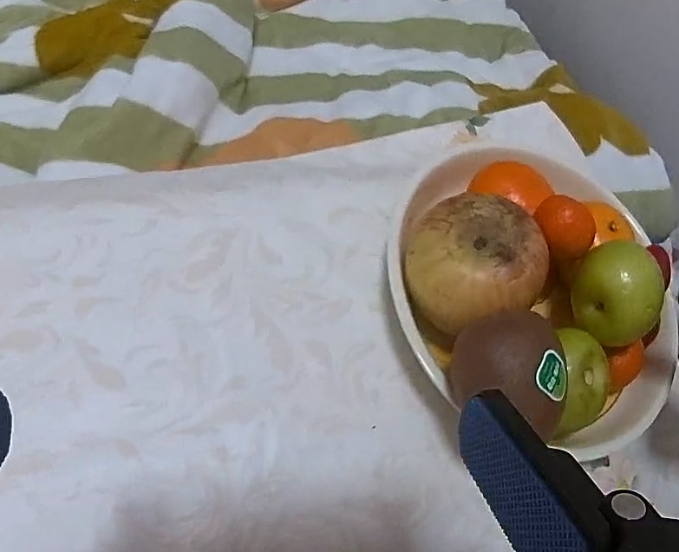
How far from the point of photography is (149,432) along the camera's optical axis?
0.758ft

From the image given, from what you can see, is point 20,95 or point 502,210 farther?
point 20,95

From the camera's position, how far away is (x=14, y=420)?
0.215 meters

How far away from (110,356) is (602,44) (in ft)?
3.158

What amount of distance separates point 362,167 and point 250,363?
0.163 m

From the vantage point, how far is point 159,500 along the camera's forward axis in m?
0.217

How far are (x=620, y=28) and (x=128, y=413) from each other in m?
0.957

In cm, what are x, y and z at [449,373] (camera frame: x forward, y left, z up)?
(23.1, -5.0, -4.3)

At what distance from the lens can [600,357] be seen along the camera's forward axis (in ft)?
0.802

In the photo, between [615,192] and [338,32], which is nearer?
[615,192]

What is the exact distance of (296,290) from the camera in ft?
0.939

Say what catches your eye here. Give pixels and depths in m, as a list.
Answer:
- striped floral quilt (102, 52): 0.559 m

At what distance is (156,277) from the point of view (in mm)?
270

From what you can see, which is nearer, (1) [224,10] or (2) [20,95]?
(2) [20,95]

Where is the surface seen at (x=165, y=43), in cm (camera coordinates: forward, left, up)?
(52.5, 18.5, 25.6)

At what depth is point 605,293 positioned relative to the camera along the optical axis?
0.804 ft

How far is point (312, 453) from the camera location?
0.246 metres

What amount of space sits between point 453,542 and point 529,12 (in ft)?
3.539
